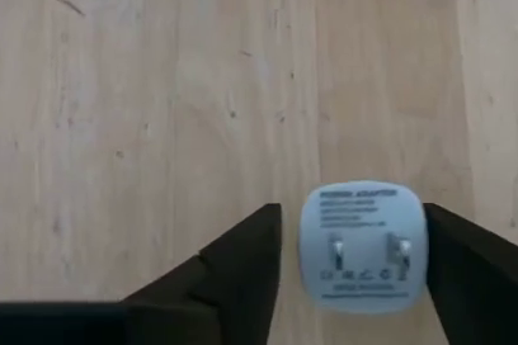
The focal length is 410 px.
depth of the small whitish plug adapter @ [361, 240]
Report lengths in inches. Digits only.
3.9
Is the small whitish plug adapter @ [361, 240]'s width under 3 inches?
yes
